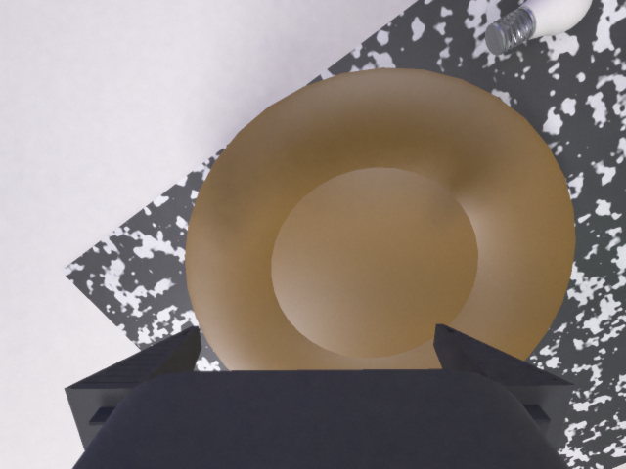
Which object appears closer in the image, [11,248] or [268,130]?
[268,130]

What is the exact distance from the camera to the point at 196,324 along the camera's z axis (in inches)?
7.69

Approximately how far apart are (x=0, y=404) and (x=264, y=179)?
0.802 feet

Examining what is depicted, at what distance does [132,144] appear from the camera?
16.4 centimetres

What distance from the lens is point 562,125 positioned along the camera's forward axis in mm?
160

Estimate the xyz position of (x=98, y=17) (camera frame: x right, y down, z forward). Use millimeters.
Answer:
(-100, -101, 146)

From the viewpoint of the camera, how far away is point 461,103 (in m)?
0.144

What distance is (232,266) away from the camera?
0.171 metres

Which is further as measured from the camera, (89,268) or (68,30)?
(89,268)

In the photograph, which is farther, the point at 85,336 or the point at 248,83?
the point at 85,336

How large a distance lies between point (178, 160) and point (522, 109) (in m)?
0.178

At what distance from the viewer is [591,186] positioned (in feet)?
0.556

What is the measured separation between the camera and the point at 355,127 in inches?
5.90

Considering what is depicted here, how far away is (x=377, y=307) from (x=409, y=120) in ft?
0.343

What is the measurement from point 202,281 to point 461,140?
15.0 centimetres

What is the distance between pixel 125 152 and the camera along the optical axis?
0.165m

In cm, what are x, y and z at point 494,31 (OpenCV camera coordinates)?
(7.8, -8.7, 13.6)
